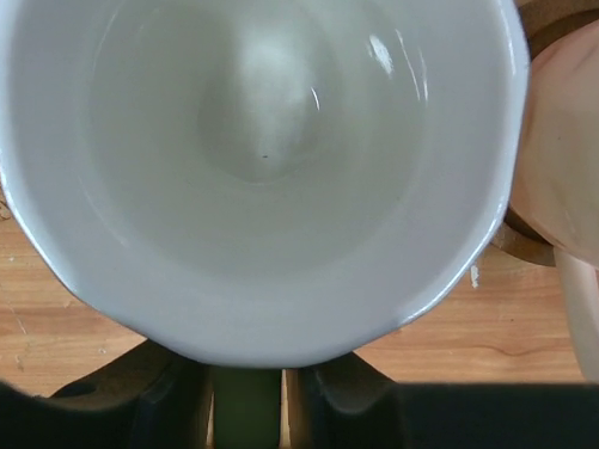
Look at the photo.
### Determine whether the point at <124, 278> is positioned farther from the camera than the point at <523, 264>.
no

### Say the depth of the point at <539, 82>.
156 millimeters

### dist the point at <124, 278> to the point at <539, 82>?
144 millimeters

### Judge whether the point at <578, 88> lies more than 90 millimeters away from the camera.
yes

### Say the depth of the point at <501, 167>.
78 millimeters

### camera to the point at <318, 296> distance pls
82 millimeters

